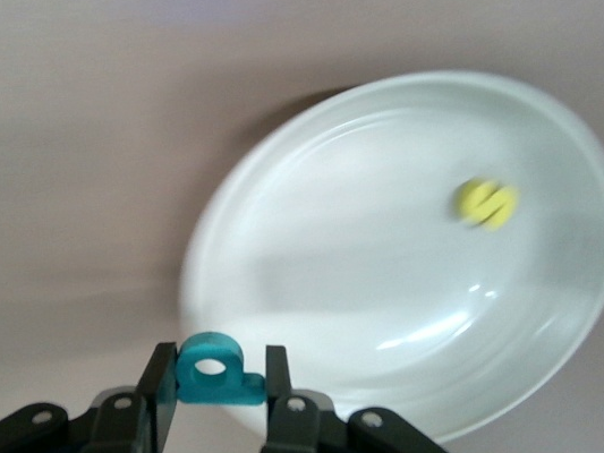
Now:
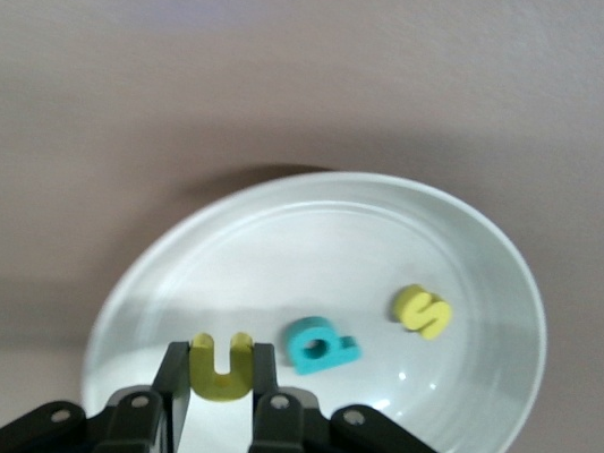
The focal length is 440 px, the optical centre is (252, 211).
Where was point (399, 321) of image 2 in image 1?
[462, 217]
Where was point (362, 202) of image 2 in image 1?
[406, 107]
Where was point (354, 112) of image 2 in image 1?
[380, 19]
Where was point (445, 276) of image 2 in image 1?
[504, 165]
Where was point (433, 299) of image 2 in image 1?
[495, 187]
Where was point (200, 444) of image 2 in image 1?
[295, 372]
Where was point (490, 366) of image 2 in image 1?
[565, 245]
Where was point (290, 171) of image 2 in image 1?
[329, 93]
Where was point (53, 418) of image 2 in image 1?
on the gripper
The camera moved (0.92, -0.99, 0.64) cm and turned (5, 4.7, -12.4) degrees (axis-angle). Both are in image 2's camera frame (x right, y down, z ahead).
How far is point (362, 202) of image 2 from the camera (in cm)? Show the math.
In image 1: (406, 107)
Lens distortion: small
Without the rotation = (406, 107) rotated by (-5, -4.7, 12.4) degrees = (379, 179)
Parallax in y = 179 - 202 = -23 px
Pixels from centre = 179 - 211 = -32 px
Depth = (focal length · move down - pixels from centre · move ahead) / parallax = (440 · (-0.99) - (-32) · 0.64) / (-23) = (-435.6 - (-20.48)) / (-23) = -415.12 / (-23) = 18.0 cm
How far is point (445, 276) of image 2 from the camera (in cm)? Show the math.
In image 1: (504, 165)
Lens distortion: small
Without the rotation = (504, 165) rotated by (-5, -4.7, 12.4) degrees = (458, 253)
Parallax in y = 253 - 276 = -23 px
Pixels from centre = 253 - 211 = 42 px
Depth = (focal length · move down - pixels from centre · move ahead) / parallax = (440 · (-0.99) - 42 · 0.64) / (-23) = (-435.6 - 26.88) / (-23) = -462.48 / (-23) = 20.1 cm
